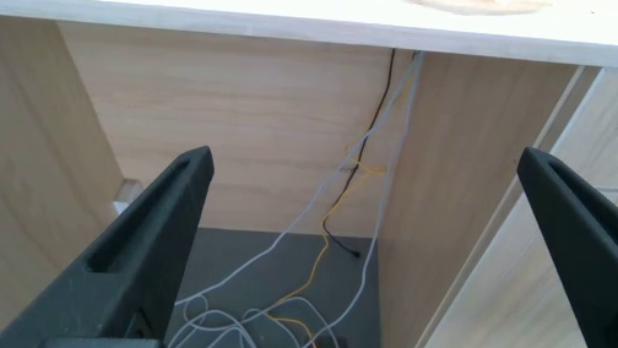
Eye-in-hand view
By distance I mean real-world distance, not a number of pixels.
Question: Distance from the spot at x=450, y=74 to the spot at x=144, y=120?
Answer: 28.5 inches

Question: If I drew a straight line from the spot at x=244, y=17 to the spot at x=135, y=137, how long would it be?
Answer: 34.5 inches

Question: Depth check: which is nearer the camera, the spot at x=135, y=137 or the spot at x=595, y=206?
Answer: the spot at x=595, y=206

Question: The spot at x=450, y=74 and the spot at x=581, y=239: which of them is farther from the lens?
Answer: the spot at x=450, y=74

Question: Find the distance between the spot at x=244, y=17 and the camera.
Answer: 10.6 inches

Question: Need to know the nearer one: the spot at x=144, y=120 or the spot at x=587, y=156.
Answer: the spot at x=587, y=156

